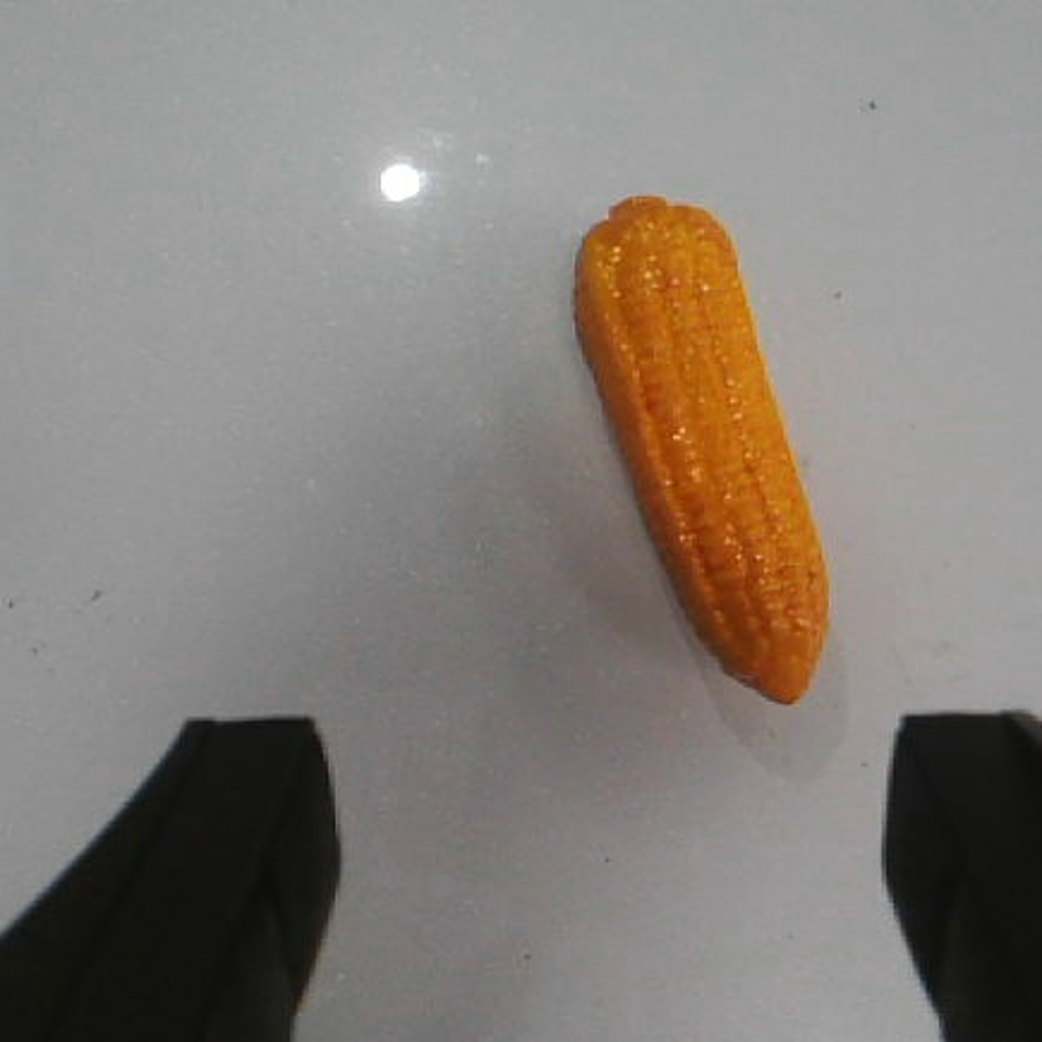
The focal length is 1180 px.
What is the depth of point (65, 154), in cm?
36.8
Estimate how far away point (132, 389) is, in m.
0.34
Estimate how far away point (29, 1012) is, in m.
0.07
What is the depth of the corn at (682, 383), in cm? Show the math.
Physical size ≈ 13.6 cm
Edge pixels: (629, 200), (776, 701)
Apparent size = √((776 - 629)² + (701 - 200)²) = 522 px
Depth = focal length · physical size / apparent size = 1180 · 13.6 / 522 = 30.7 cm
